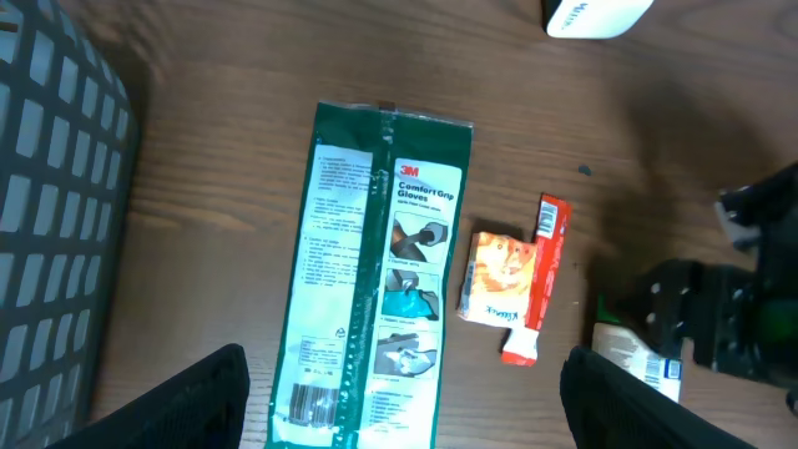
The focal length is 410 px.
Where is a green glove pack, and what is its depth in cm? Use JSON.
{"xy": [355, 391], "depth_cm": 32.1}
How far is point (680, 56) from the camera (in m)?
0.422
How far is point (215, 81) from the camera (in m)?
0.345
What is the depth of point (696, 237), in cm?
40.1
